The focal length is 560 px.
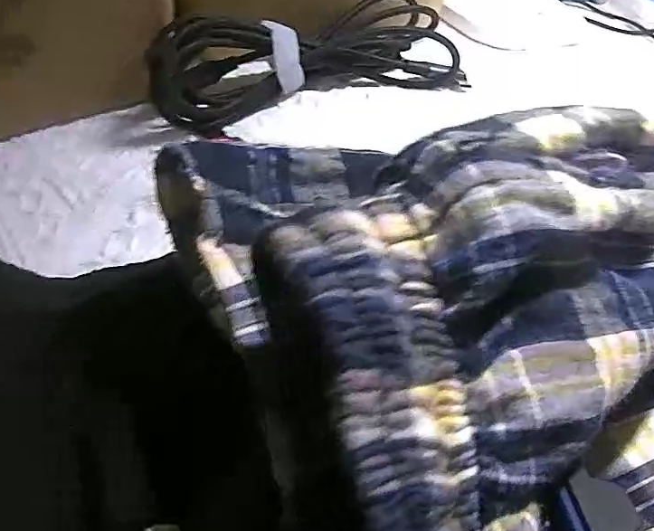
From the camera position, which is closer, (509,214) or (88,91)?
(509,214)

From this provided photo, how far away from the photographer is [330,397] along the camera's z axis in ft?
0.247

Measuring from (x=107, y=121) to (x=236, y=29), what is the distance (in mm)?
68

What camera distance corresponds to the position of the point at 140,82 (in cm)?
22.5

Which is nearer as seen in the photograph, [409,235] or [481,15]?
[409,235]

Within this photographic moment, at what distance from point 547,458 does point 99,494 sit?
9.6 cm

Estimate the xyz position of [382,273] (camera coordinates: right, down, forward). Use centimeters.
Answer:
(0.8, 0.1, 8.2)

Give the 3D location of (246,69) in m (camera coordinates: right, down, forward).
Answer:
(-0.037, -0.086, 0.231)

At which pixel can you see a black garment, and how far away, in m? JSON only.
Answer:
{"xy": [3, 418], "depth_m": 0.117}

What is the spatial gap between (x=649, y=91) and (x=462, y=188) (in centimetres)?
27.7

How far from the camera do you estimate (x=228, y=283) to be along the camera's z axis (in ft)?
0.288

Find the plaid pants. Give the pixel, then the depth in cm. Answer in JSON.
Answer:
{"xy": [591, 327], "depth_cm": 9.3}

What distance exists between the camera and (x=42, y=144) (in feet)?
0.700

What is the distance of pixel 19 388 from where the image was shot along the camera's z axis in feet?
0.405

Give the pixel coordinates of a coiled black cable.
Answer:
[311,55]

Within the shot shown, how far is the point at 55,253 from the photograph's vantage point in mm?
176

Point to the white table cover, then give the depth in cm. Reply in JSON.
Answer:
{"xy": [3, 200], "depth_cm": 19.1}

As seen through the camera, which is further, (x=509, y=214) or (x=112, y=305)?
(x=112, y=305)

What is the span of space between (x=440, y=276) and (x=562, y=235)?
0.025 metres

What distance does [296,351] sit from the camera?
81mm

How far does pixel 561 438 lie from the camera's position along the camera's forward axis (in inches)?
3.20
